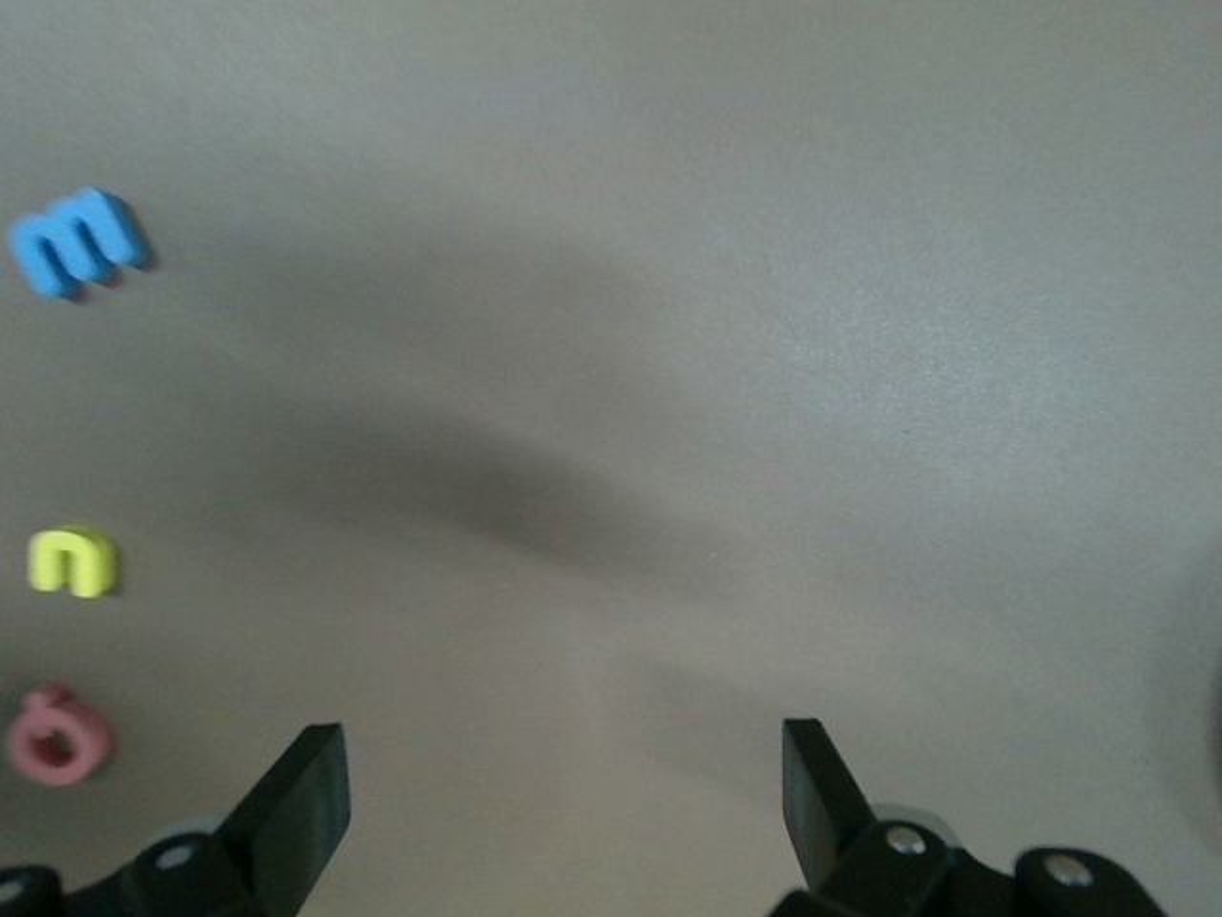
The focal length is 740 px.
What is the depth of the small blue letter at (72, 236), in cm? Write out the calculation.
Physical size ~ 2.7 cm
Edge pixels: (56, 201), (94, 280)
Apparent size = sqrt((94 - 56)**2 + (280 - 201)**2) = 88 px
Depth = focal length * physical size / apparent size = 740 * 2.7 / 88 = 22.7 cm
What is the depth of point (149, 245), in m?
0.245
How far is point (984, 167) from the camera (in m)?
0.233
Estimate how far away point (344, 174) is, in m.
0.238
